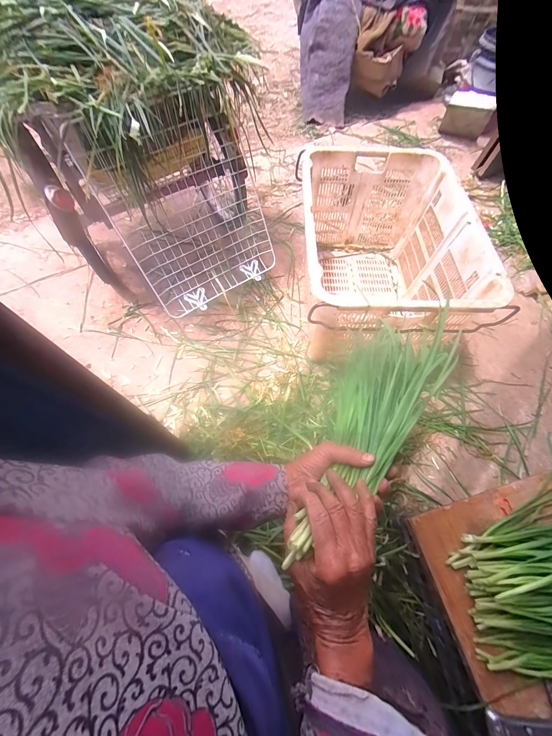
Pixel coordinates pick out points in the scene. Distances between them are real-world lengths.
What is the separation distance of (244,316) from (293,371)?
0.986ft

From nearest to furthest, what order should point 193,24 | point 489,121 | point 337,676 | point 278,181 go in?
point 337,676, point 193,24, point 278,181, point 489,121

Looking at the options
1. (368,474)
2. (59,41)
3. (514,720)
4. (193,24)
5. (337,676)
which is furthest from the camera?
(193,24)

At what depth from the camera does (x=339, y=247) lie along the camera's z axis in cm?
127.7

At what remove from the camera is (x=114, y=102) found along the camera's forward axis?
642 millimetres

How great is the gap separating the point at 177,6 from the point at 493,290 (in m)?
1.049

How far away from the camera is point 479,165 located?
5.230 ft

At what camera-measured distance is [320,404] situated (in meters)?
0.915

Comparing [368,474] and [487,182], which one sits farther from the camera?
[487,182]

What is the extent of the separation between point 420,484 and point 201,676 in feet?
2.671

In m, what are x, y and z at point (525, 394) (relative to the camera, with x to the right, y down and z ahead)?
(0.875, 0.094, 0.984)

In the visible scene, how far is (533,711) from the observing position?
411 millimetres

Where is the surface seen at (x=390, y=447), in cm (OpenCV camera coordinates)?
(14.2, 9.9, 35.0)

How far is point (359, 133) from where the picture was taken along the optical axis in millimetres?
1803

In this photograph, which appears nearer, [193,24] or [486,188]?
[193,24]

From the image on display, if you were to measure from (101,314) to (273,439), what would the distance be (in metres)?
0.831

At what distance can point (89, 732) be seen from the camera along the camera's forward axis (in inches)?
5.48

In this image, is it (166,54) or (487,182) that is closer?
(166,54)

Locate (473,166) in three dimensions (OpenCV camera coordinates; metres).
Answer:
(1.136, -1.157, 1.612)

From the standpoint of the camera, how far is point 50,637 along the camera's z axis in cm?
14.0

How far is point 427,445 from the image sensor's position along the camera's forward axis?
87.5 centimetres

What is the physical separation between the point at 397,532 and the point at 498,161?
76.89 inches

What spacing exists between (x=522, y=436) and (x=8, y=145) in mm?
1612
